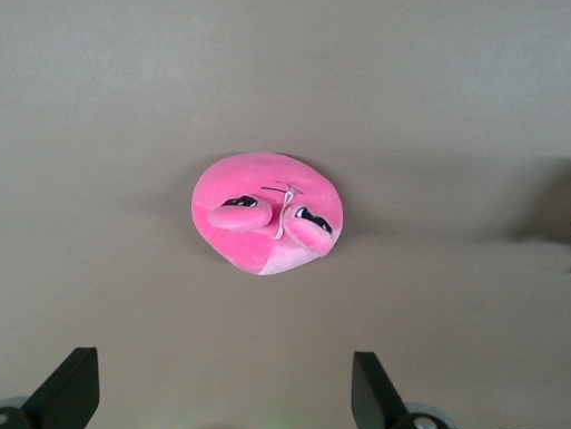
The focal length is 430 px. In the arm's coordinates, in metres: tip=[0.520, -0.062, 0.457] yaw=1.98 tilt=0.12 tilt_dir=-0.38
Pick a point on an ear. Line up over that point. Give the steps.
Ear: pixel (245, 213)
Going straight down, the gripper lands at: (266, 228)
Offset right in the picture ~ -0.019 m
Offset up in the picture ~ 0.019 m
Picture right, in the arm's axes = (cos(yaw), sin(yaw)) = (cos(1.98), sin(1.98)) = (-0.398, 0.917)
Picture up, in the arm's axes = (-sin(yaw), cos(yaw)) = (-0.917, -0.398)
Move = offset right * picture right + offset up * picture up = -0.019 * (-0.398, 0.917) + 0.019 * (-0.917, -0.398) = (-0.010, -0.025) m
Goal = tip + move = (0.520, -0.062) + (-0.010, -0.025) = (0.510, -0.087) m
Distance to move = sqrt((-0.010)**2 + (-0.025)**2) = 0.027 m
Lined up already (within 0.02 m)? 0.027 >= 0.02, so no
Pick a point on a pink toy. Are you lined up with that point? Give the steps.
Pink toy: pixel (267, 211)
Going straight down, the gripper lands at: (266, 228)
Offset right in the picture ~ 0.002 m
Offset up in the picture ~ 0.019 m
Picture right, in the arm's axes = (cos(yaw), sin(yaw)) = (cos(1.98), sin(1.98)) = (-0.398, 0.917)
Picture up, in the arm's axes = (-sin(yaw), cos(yaw)) = (-0.917, -0.398)
Move = offset right * picture right + offset up * picture up = 0.002 * (-0.398, 0.917) + 0.019 * (-0.917, -0.398) = (-0.018, -0.006) m
Goal = tip + move = (0.520, -0.062) + (-0.018, -0.006) = (0.502, -0.068) m
Distance to move = sqrt((-0.018)**2 + (-0.006)**2) = 0.019 m
Lined up (within 0.02 m)? 0.019 < 0.02, so yes
